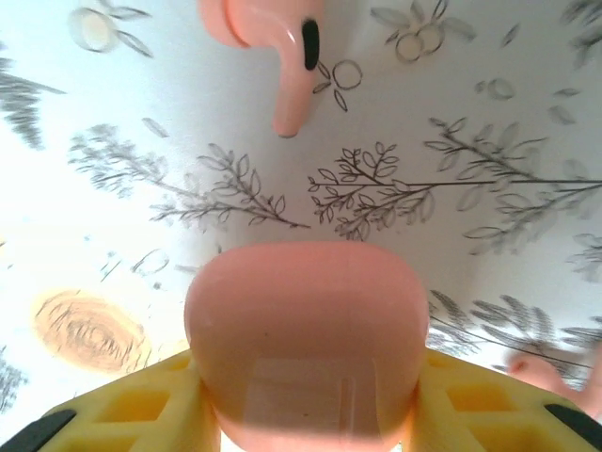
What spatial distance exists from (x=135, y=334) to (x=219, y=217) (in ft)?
0.174

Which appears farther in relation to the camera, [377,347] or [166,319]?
[166,319]

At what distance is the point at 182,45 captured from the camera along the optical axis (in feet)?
0.243

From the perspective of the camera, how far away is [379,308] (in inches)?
2.50

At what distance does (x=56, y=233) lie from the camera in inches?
3.89

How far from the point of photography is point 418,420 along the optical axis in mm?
59

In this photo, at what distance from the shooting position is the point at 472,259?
0.092 meters

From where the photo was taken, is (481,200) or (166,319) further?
(166,319)

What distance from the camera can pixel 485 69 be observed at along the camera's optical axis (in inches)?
2.82

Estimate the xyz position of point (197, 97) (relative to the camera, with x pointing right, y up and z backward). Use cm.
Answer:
(-2.3, 2.8, -7.9)

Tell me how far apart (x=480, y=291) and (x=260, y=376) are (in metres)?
0.062

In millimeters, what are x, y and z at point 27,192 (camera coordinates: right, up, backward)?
(-71, 9, -93)

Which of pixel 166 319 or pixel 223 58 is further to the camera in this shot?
pixel 166 319

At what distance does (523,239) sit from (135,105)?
9.6 centimetres

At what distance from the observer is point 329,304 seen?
2.48 inches

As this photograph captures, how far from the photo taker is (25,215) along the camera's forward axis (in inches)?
3.81

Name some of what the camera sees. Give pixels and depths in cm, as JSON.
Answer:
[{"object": "coral earbud", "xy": [295, 75], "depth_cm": 6.4}, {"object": "coral charging case", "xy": [306, 319], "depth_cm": 6.4}]

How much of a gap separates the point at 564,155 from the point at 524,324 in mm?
48
